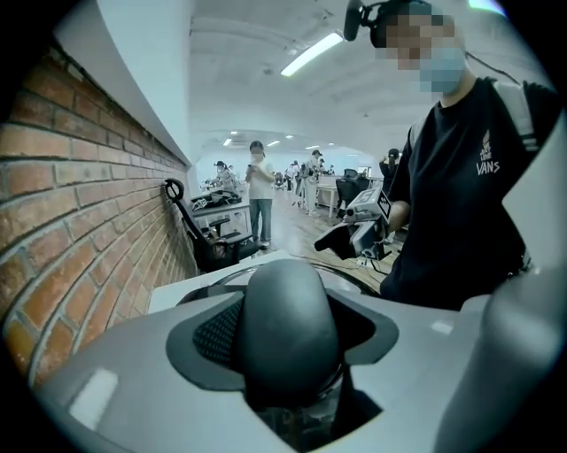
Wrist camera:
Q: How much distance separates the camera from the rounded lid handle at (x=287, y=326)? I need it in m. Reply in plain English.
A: The range from the camera to the rounded lid handle at (x=287, y=326) is 0.074 m.
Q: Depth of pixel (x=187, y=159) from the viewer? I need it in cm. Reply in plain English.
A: The depth of pixel (x=187, y=159) is 150.6 cm.
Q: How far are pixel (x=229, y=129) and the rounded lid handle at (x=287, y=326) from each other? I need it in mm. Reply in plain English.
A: The segment joining pixel (x=229, y=129) and the rounded lid handle at (x=287, y=326) has a length of 3244 mm.
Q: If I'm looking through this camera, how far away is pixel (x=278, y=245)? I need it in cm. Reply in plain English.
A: The depth of pixel (x=278, y=245) is 224.7 cm.
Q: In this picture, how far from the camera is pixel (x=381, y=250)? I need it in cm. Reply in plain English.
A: Pixel (x=381, y=250) has a depth from the camera of 26.2 cm.
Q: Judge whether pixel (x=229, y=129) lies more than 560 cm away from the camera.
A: No
